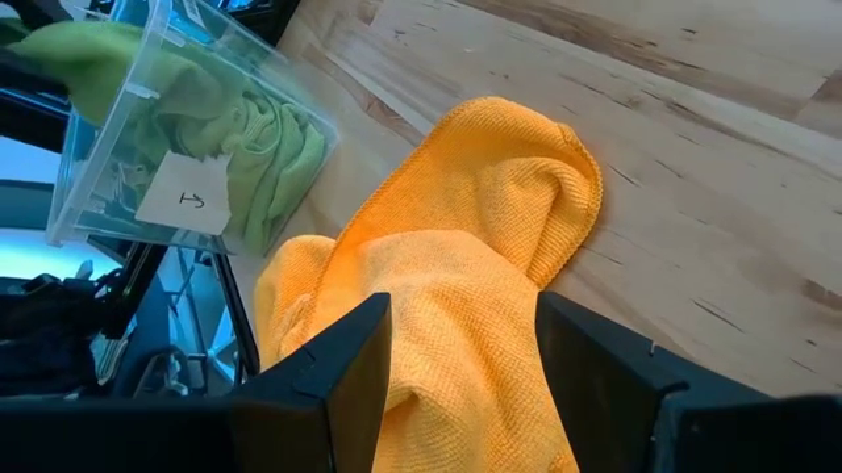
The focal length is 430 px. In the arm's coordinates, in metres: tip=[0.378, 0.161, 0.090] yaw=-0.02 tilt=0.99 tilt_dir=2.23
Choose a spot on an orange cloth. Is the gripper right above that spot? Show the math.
Orange cloth: pixel (469, 229)
Where the gripper would land: (617, 341)
Offset right in the image ≈ -0.067 m
Offset up in the image ≈ 0.065 m
Image right, in the arm's axes = (cos(yaw), sin(yaw)) = (cos(-0.02), sin(-0.02)) = (1.000, -0.020)
Image up, in the arm's axes = (-sin(yaw), cos(yaw)) = (0.020, 1.000)
Move = offset right × image right + offset up × image up = -0.067 × (1.000, -0.020) + 0.065 × (0.020, 1.000) = (-0.066, 0.066) m
Target = tip + move = (0.378, 0.161) + (-0.066, 0.066) = (0.312, 0.227) m
Length of the move = √((-0.066)² + 0.066²) = 0.093 m
Lined up (within 0.02 m)? 0.093 ≥ 0.02, so no
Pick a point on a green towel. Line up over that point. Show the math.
Green towel: pixel (215, 116)
Where the gripper would land: (617, 341)
Offset right in the image ≈ -0.221 m
Offset up in the image ≈ 0.165 m
Image right, in the arm's axes = (cos(yaw), sin(yaw)) = (cos(-0.02), sin(-0.02)) = (1.000, -0.020)
Image up, in the arm's axes = (-sin(yaw), cos(yaw)) = (0.020, 1.000)
Move = offset right × image right + offset up × image up = -0.221 × (1.000, -0.020) + 0.165 × (0.020, 1.000) = (-0.218, 0.169) m
Target = tip + move = (0.378, 0.161) + (-0.218, 0.169) = (0.160, 0.330) m
Length of the move = √((-0.218)² + 0.169²) = 0.276 m
Already lined up (within 0.02 m)? 0.276 ≥ 0.02, so no
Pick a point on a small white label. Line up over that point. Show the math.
Small white label: pixel (186, 199)
Where the gripper would land: (617, 341)
Offset right in the image ≈ -0.264 m
Offset up in the image ≈ 0.115 m
Image right, in the arm's axes = (cos(yaw), sin(yaw)) = (cos(-0.02), sin(-0.02)) = (1.000, -0.020)
Image up, in the arm's axes = (-sin(yaw), cos(yaw)) = (0.020, 1.000)
Move = offset right × image right + offset up × image up = -0.264 × (1.000, -0.020) + 0.115 × (0.020, 1.000) = (-0.262, 0.120) m
Target = tip + move = (0.378, 0.161) + (-0.262, 0.120) = (0.116, 0.281) m
Length of the move = √((-0.262)² + 0.120²) = 0.288 m
Already lined up (within 0.02 m)? 0.288 ≥ 0.02, so no
